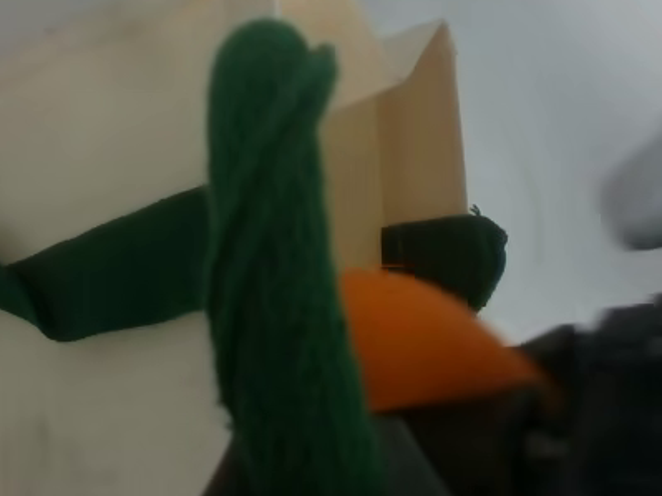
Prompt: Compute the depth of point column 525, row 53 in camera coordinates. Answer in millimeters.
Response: 536 mm

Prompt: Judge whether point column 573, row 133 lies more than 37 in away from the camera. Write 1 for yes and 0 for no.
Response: 0

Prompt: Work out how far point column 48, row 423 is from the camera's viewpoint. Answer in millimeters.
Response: 441 mm

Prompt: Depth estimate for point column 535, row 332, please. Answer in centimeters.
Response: 50.7 cm

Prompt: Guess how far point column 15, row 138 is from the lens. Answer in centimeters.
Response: 46.6 cm

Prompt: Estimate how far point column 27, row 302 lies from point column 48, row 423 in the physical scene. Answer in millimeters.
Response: 56 mm

